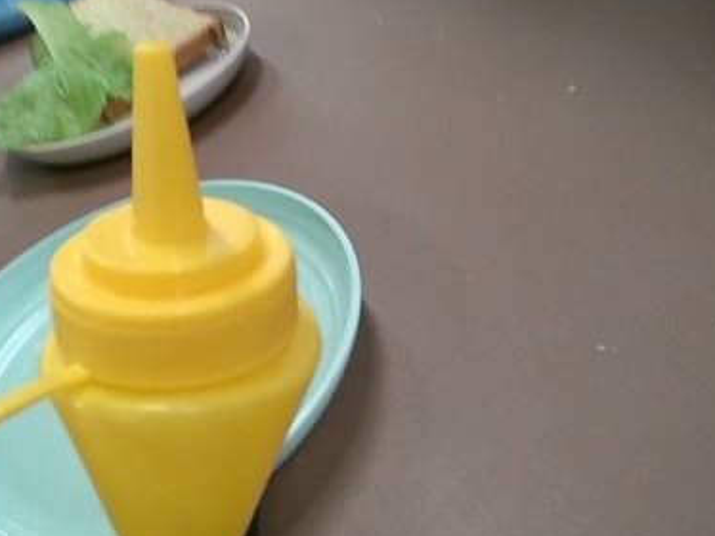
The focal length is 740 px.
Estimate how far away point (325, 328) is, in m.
0.286
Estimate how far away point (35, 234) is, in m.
0.437
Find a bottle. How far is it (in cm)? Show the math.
Pixel: (186, 322)
Opposite edges: (62, 416), (318, 331)
Size in the image = sqrt((318 - 62)^2 + (416 - 331)^2) = 270 px
Actual size ≈ 3.9 cm
Distance = focal length * actual size / size in the image = 740 * 3.9 / 270 = 10.7 cm
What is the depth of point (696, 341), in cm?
23.8
